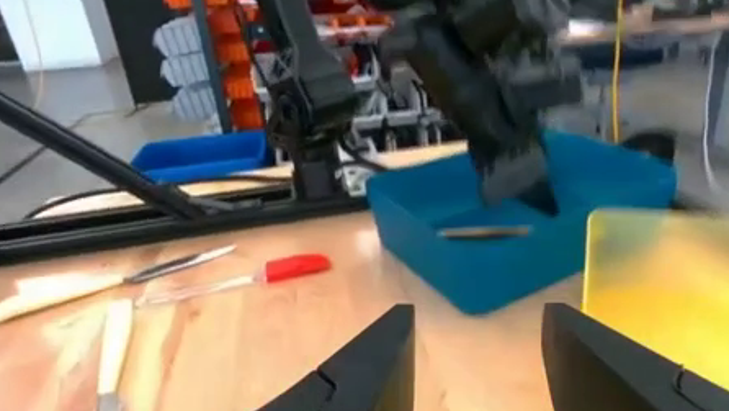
am i right that the point at [527, 79] is further from camera than the point at [710, 153]
Reply YES or NO. Answer: NO
am i right that the point at [18, 18] is further from camera than the point at [285, 63]
Reply YES or NO. Answer: YES
am i right that the point at [545, 202] is further from camera than the point at [180, 254]
Reply YES or NO. Answer: NO
Is the camera more than 80 cm away from the point at [118, 321]? Reply YES or NO. Answer: NO
How far are the point at [285, 63] and the point at [180, 254] from each other in cm? Answer: 22.5 cm
